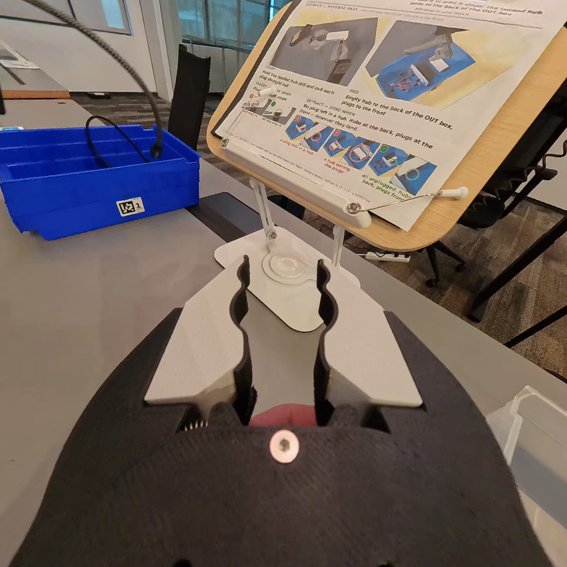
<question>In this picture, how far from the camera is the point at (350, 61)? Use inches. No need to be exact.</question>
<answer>10 in or so.</answer>
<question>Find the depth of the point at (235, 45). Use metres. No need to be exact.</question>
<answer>The depth is 4.62 m.</answer>
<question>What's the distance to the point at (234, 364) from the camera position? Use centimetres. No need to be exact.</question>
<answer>I'd say 7 cm.</answer>
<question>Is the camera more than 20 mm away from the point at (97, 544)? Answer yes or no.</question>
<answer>yes</answer>
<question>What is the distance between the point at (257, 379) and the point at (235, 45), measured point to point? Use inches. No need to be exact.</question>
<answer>The distance is about 256 in.</answer>
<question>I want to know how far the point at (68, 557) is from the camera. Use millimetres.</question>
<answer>About 36 mm from the camera.</answer>
